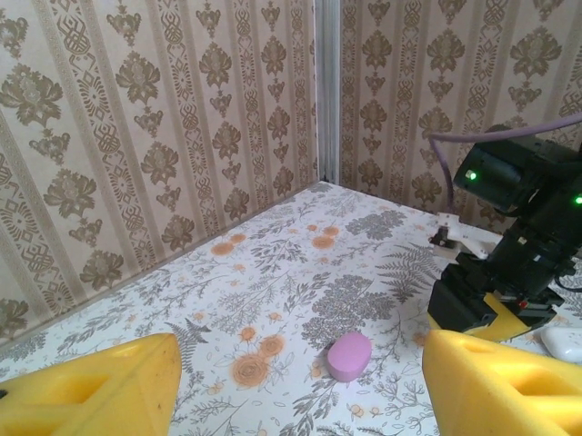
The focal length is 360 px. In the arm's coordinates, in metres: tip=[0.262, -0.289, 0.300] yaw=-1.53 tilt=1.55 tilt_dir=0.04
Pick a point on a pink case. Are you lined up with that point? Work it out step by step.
Pink case: pixel (350, 353)
Spot straight below the gripper: below the image
Offset right in the image ≈ 0.046 m
Offset up in the image ≈ 0.218 m
Image right, in the arm's axes = (cos(yaw), sin(yaw)) = (cos(-1.53), sin(-1.53)) = (0.041, -0.999)
Image up, in the arm's axes = (-sin(yaw), cos(yaw)) = (0.999, 0.041)
Move = offset right · image right + offset up · image up = 0.046 · (0.041, -0.999) + 0.218 · (0.999, 0.041) = (0.220, -0.037) m
Target = tip + move = (0.262, -0.289) + (0.220, -0.037) = (0.482, -0.326) m
Distance to move = √(0.220² + (-0.037)²) = 0.223 m
Lined up (within 0.02 m)? 0.223 ≥ 0.02, so no
